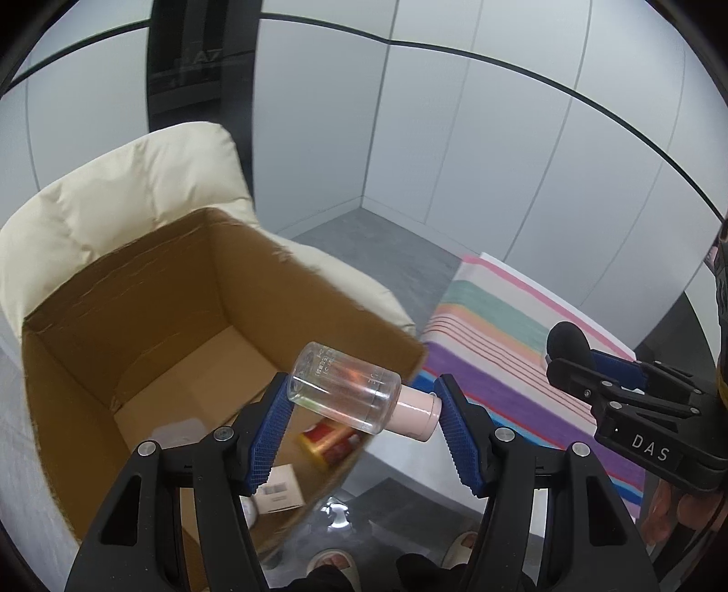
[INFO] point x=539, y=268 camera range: 114.0 centimeters.
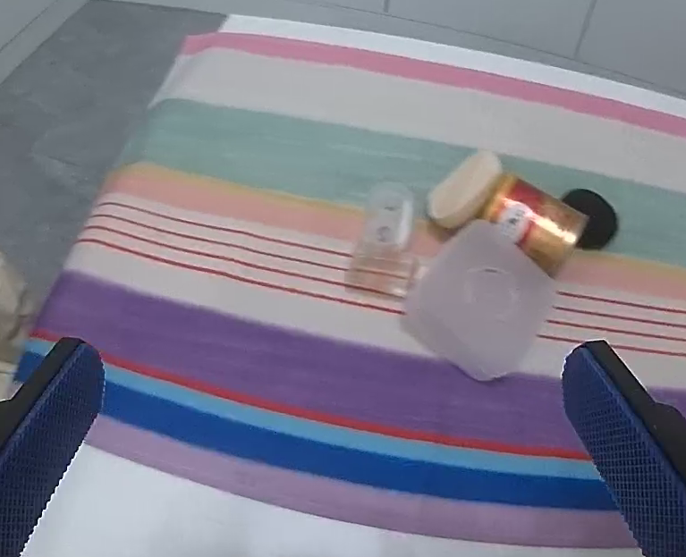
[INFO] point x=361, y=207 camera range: 40.2 centimeters.
